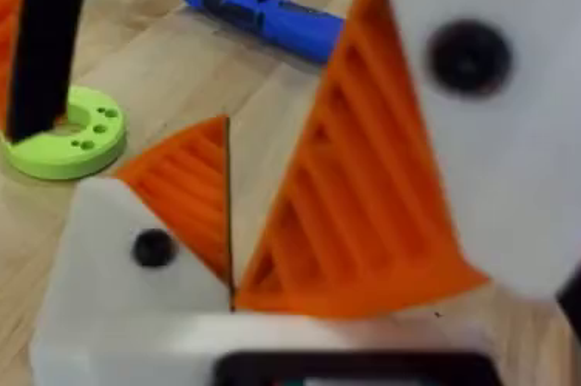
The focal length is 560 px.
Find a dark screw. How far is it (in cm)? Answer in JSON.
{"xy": [155, 247], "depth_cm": 11.0}
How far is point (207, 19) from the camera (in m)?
0.592
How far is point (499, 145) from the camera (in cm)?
8.4
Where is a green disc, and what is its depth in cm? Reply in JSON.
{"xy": [68, 152], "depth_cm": 38.3}
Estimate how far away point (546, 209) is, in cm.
8.2
